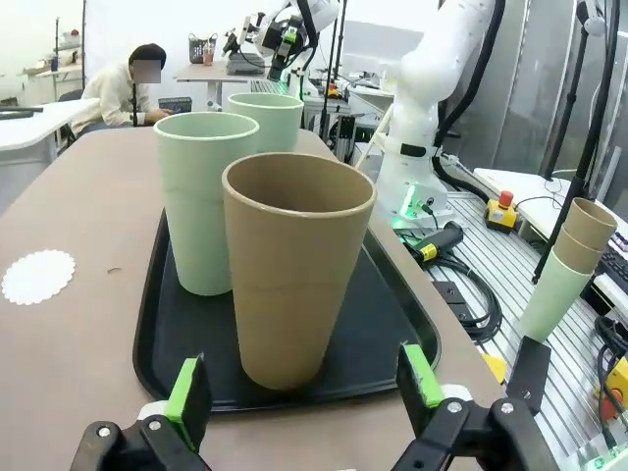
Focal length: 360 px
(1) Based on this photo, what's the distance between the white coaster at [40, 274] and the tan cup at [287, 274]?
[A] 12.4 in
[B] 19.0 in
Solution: A
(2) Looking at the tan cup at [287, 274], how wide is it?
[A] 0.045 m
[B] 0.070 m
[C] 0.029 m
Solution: B
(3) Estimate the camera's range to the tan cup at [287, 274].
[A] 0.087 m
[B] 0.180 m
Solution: B
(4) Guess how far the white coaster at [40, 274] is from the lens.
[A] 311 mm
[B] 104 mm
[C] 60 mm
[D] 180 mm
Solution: A
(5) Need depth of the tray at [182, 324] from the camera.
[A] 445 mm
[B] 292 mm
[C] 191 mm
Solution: B
